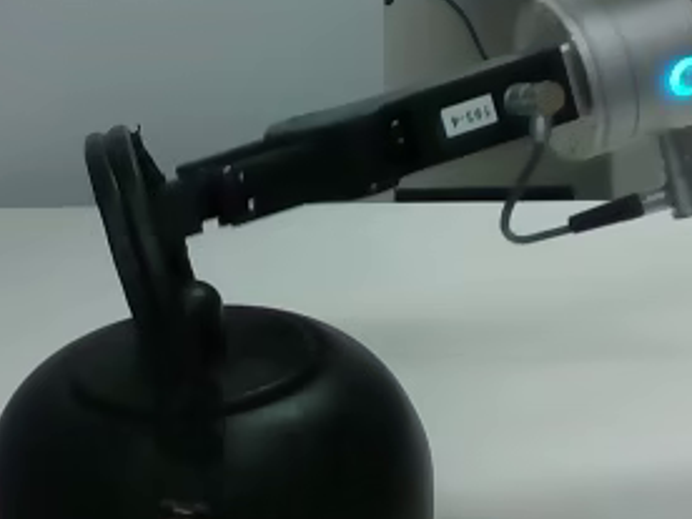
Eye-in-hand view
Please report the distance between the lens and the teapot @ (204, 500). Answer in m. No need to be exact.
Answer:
0.40
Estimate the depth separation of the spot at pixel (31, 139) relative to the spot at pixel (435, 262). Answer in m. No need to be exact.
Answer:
0.13
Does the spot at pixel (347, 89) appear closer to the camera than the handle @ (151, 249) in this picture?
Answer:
no
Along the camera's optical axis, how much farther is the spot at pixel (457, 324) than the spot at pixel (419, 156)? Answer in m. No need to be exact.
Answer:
0.20
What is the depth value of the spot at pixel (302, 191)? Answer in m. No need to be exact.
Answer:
0.46
